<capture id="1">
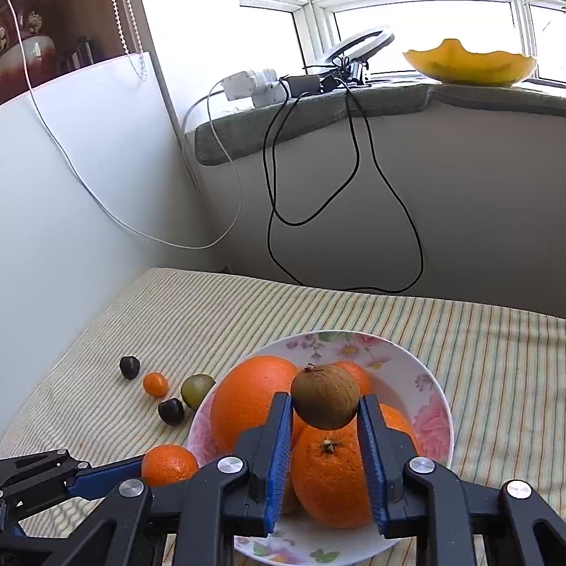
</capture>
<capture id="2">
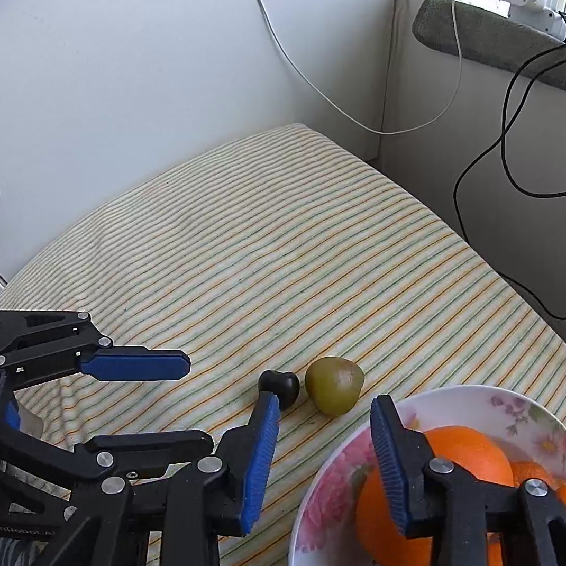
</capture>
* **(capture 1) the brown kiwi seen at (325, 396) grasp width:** 0.026 m
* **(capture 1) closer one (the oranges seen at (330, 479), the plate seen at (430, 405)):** The oranges
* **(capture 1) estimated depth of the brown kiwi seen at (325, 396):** 0.111 m
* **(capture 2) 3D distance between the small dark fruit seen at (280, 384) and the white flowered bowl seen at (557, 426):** 0.165 m
